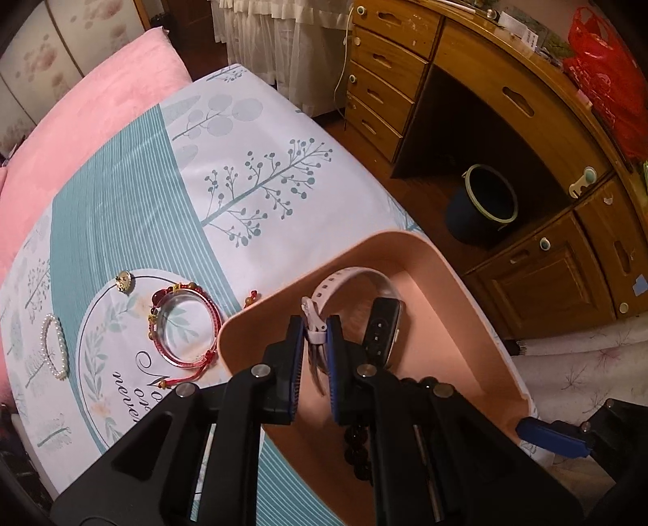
Roughly how far is the pink tray at pixel column 457, row 283 from the bed cover at pixel column 133, row 210 in the actual scene? Round it.
Around 27 cm
Roughly how far is the spot at column 412, row 74 from the spot at column 278, row 166 in the actual scene? Round it.
Around 64 cm
Roughly how far is the spot at column 381, row 156 from the spot at column 347, row 294 in the actual scene? Round it.
Around 95 cm
Roughly how far is the spot at column 258, row 403 from the spot at column 181, row 262 in the actual scene? Round it.
Around 14 cm
does the pink tray at pixel column 457, row 283 exceed 5 cm in distance from the camera
True or false?
True
what is distance of the spot at column 330, row 168 to the camera
Round it.
Around 20 cm
Give me the range from the camera to the bed cover at pixel column 133, row 210. Round it.
Around 19 cm
distance camera the spot at column 412, row 74
Round it.
Around 54 cm
